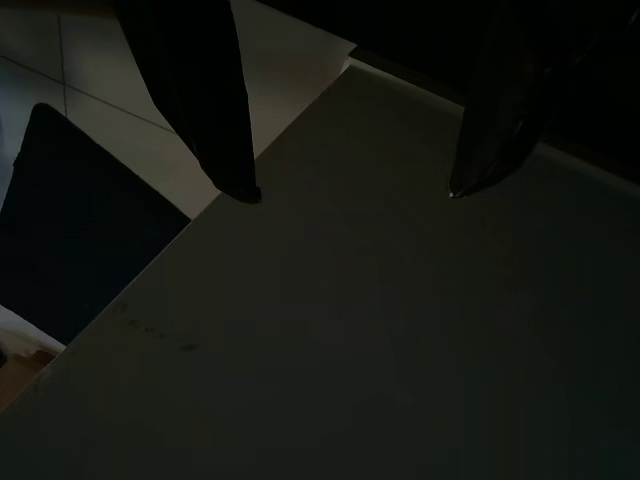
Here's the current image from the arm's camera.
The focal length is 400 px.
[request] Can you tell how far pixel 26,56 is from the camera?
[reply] approximately 0.844 metres
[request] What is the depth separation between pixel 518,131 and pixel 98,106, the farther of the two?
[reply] approximately 0.787 metres
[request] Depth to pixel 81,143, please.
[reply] approximately 0.912 metres
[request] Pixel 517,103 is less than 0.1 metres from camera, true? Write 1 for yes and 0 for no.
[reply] 1
